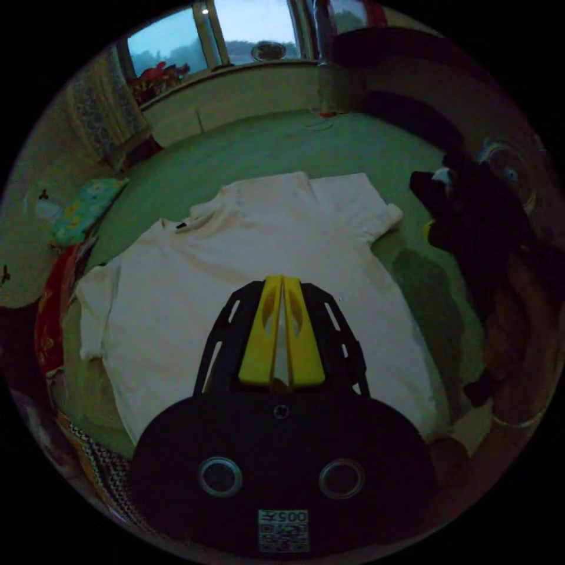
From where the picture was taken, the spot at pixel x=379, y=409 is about 4.6 centimetres away.
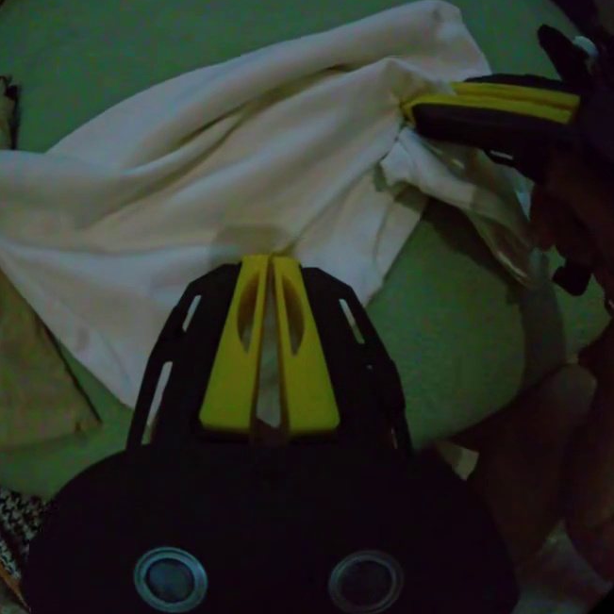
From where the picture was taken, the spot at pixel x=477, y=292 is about 36.0 centimetres away.
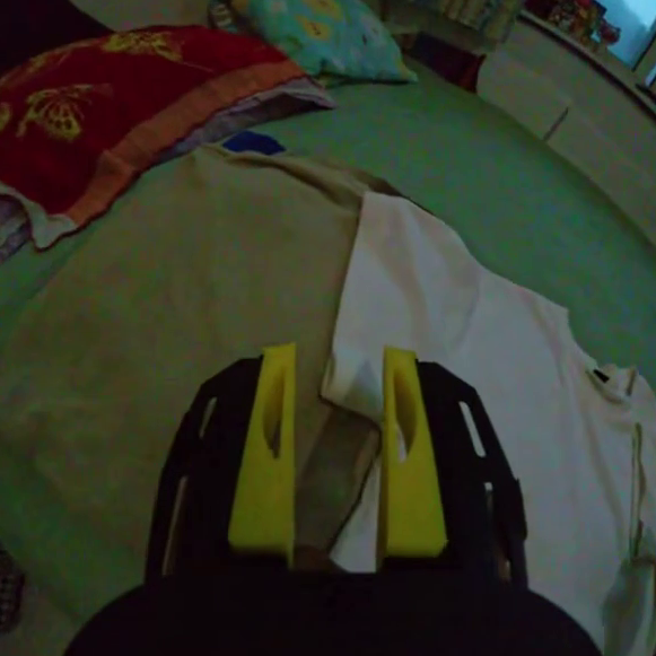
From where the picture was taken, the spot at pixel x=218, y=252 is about 36.7 centimetres away.
